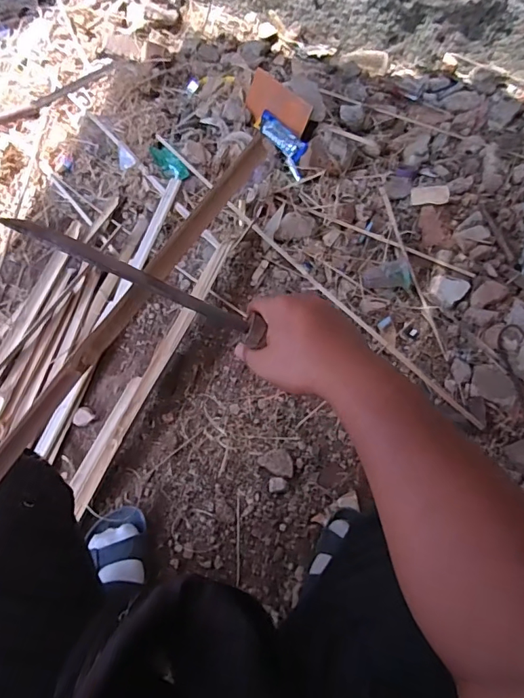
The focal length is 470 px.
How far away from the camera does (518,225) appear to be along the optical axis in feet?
3.457

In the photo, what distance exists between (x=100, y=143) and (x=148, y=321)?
494 millimetres

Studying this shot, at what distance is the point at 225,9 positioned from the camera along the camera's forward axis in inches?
53.66

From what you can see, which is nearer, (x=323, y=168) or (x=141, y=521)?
(x=141, y=521)

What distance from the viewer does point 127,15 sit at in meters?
1.359

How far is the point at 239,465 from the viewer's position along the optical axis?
2.706 feet

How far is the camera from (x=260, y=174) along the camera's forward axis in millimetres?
1057

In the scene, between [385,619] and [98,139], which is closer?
[385,619]

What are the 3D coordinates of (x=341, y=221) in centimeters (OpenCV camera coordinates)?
(17.7, -28.3, 103.3)

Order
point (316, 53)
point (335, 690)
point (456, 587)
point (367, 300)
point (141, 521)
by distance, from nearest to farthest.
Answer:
1. point (456, 587)
2. point (335, 690)
3. point (141, 521)
4. point (367, 300)
5. point (316, 53)

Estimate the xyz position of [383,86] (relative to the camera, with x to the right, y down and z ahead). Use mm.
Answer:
(330, -715, 1268)

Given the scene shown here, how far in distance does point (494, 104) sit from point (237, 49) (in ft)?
2.311

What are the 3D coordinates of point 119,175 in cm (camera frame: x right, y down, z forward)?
(-33.4, -40.9, 109.2)

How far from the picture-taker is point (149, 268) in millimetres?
424

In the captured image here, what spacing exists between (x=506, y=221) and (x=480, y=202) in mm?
71

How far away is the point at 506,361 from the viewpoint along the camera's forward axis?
0.905m

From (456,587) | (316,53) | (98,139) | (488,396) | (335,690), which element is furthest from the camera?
(316,53)

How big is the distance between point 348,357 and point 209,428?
0.534 meters

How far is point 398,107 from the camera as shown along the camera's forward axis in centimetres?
120.7

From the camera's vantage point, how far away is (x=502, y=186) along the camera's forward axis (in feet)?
3.578

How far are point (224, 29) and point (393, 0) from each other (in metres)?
0.463

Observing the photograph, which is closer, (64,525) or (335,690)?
(335,690)

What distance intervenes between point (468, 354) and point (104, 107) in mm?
1032
